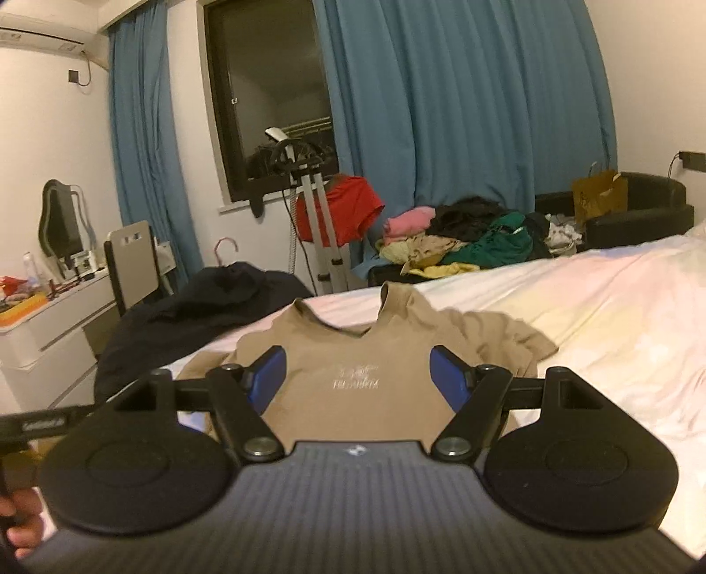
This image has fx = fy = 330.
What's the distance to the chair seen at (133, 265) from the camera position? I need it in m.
Approximately 1.22 m
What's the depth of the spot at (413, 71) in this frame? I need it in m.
Approximately 1.37 m
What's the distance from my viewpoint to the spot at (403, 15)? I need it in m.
Approximately 1.26 m
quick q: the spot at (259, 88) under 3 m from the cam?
Yes
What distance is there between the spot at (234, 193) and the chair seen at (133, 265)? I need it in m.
Approximately 0.79 m
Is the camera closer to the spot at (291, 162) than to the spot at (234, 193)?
Yes
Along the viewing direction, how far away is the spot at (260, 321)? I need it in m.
Approximately 0.68 m
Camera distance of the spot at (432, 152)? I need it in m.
Approximately 1.51 m
